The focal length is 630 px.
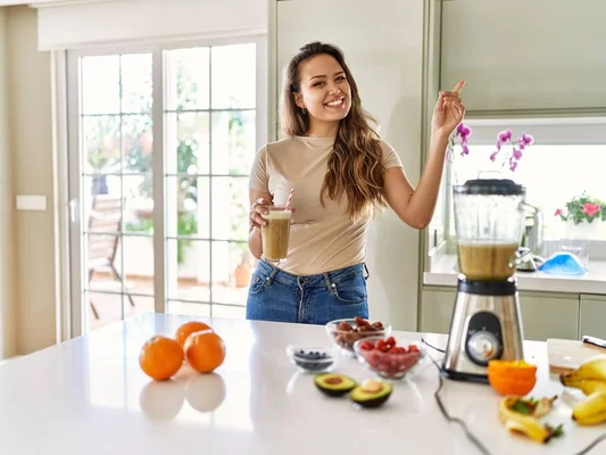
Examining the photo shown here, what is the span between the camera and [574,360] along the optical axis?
1.25 meters

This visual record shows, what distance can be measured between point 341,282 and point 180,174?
2083 mm

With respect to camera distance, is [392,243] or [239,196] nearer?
[392,243]

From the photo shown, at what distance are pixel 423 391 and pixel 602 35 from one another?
6.46 ft

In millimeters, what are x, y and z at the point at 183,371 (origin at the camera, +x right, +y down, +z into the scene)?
(-234, 281, 1229)

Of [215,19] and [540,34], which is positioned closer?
[540,34]

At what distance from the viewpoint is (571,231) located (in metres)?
3.04

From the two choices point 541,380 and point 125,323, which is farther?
point 125,323

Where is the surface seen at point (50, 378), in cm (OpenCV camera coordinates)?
(-48, 29, 120)

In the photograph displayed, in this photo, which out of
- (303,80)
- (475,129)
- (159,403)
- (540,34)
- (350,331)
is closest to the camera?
(159,403)

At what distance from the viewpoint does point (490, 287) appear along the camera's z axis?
113 centimetres

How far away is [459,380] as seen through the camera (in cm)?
118

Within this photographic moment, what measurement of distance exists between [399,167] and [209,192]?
1942mm

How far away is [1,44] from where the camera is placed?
12.7 feet

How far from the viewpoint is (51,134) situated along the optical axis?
3.89m

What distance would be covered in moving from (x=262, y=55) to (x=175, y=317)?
2.15 metres

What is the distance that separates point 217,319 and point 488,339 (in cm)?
76

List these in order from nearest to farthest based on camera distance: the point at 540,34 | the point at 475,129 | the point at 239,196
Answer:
the point at 540,34 < the point at 475,129 < the point at 239,196

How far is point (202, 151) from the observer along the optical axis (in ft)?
12.0

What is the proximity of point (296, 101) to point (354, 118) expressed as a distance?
0.72 ft

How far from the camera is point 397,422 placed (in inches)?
39.0

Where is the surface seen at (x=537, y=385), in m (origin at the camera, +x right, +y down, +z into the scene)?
(0.43, 0.29, 1.18)

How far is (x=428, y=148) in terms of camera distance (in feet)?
8.49
